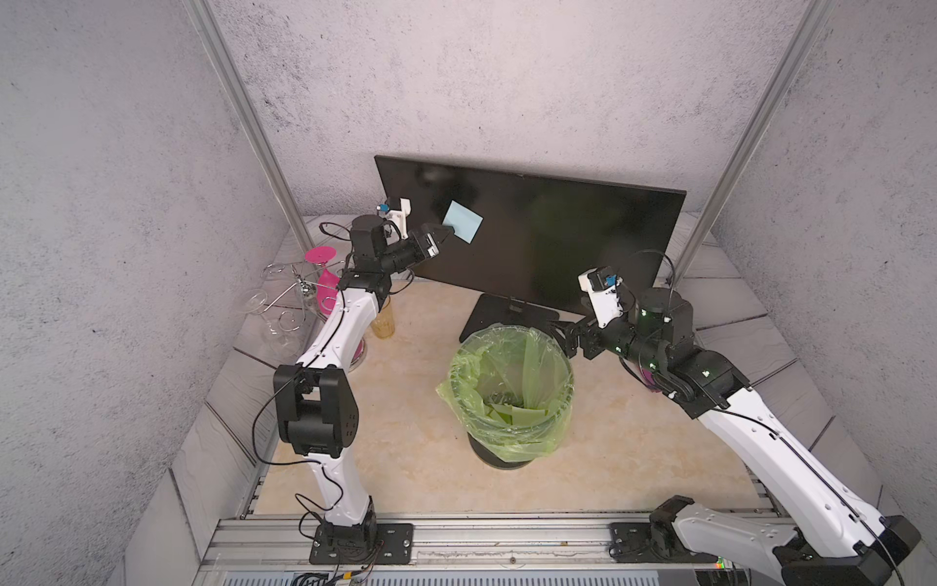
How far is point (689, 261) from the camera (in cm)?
117.3
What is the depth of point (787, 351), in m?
0.815
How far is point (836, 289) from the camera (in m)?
0.701
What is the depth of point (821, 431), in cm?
73.9
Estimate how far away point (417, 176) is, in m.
0.849
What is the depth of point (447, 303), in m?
1.184
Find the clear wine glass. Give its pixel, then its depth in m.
(253, 303), 0.808 m
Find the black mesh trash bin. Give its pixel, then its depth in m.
(478, 455), 0.858 m
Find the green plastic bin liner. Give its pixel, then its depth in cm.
(510, 388), 87.6 cm
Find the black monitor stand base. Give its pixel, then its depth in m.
(490, 309), 1.140 m
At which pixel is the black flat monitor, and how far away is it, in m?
(523, 242), 1.085 m
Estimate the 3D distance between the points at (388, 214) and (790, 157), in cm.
88.1
